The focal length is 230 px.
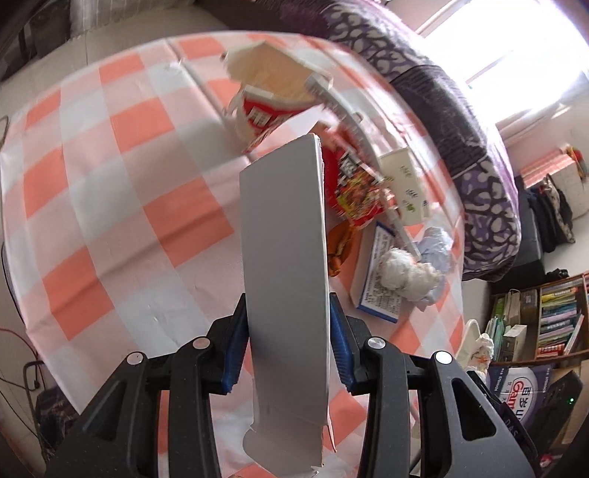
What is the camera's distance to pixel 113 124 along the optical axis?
16.1 centimetres

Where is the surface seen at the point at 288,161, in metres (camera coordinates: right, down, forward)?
(-0.002, -0.031, 0.088)

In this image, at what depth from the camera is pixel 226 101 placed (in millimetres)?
218

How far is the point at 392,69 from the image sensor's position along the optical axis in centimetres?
37.6

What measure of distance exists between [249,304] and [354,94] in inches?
13.59

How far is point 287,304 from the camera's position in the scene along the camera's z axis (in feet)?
0.289

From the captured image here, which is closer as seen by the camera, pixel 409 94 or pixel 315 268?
pixel 315 268

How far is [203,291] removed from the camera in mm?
168

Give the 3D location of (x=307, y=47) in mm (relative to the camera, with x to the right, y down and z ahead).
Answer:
(26, -347, 306)

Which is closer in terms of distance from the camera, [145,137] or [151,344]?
[151,344]

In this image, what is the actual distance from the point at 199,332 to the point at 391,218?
8.18 inches

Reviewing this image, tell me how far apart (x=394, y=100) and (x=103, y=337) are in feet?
1.840

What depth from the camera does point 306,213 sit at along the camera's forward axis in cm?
8.5

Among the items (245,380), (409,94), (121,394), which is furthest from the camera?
(409,94)

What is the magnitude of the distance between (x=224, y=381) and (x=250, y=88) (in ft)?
0.500

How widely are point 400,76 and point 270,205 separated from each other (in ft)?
1.681

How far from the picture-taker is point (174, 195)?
0.176 meters

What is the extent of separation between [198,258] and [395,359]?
158mm

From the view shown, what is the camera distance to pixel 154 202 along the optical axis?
0.167m

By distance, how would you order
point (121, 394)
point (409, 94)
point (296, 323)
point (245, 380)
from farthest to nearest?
point (409, 94)
point (245, 380)
point (296, 323)
point (121, 394)

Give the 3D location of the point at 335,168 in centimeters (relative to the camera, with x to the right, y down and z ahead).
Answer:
(3.3, -5.6, 17.4)

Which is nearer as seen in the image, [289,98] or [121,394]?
[121,394]

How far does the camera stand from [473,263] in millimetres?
424
